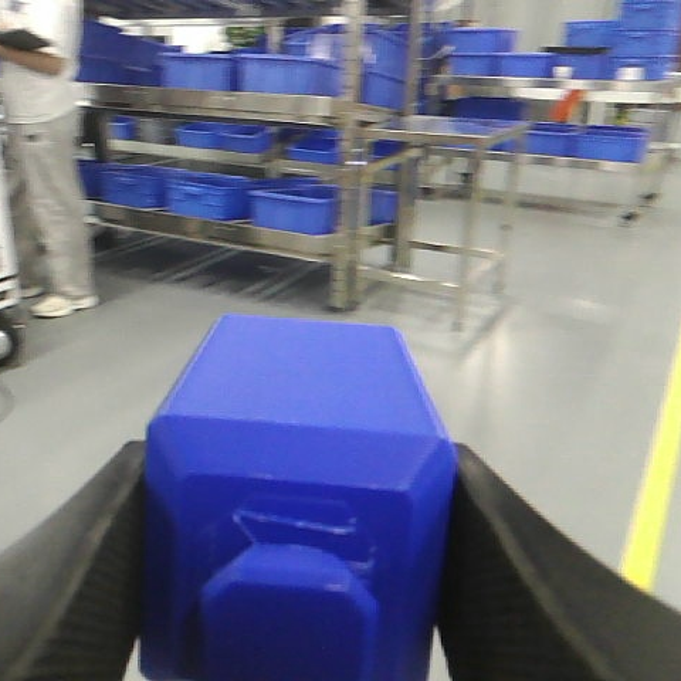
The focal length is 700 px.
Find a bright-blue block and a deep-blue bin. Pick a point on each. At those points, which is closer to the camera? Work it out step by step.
Bright-blue block: at (297, 433), depth ~ 11.2 cm
Deep-blue bin: at (187, 71), depth ~ 303.8 cm
Comparison: 11.2 < 303.8
Closer to the camera: bright-blue block
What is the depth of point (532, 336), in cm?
284.7
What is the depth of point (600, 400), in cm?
234.5
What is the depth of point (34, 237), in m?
2.992
